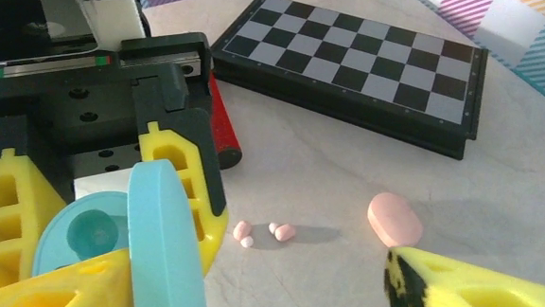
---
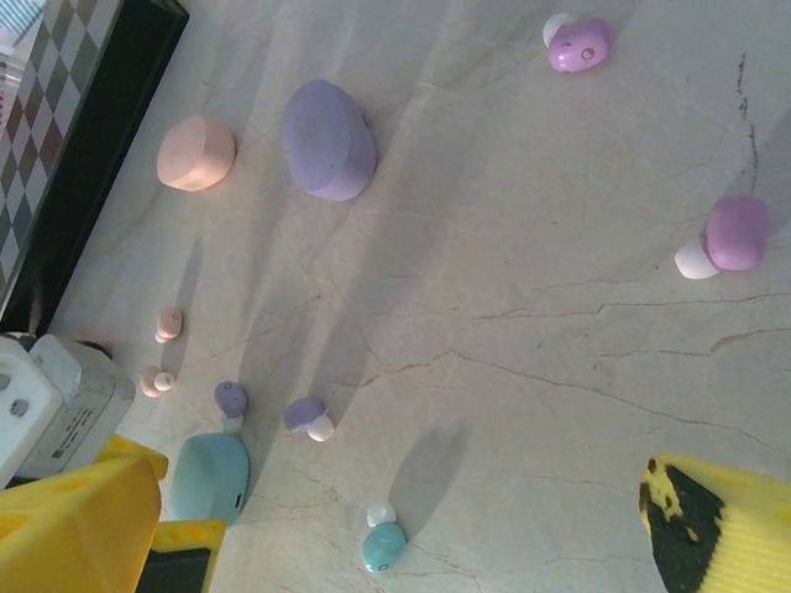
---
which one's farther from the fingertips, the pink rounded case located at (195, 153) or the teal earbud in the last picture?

the pink rounded case

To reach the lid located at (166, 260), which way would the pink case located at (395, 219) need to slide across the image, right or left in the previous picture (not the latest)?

left

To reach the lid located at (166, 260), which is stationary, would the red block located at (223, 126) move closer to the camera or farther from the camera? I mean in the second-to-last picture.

closer

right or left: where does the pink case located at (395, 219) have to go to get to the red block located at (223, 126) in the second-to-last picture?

left

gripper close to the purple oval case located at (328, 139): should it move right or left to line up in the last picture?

left

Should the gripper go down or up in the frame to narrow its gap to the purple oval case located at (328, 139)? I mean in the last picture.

up

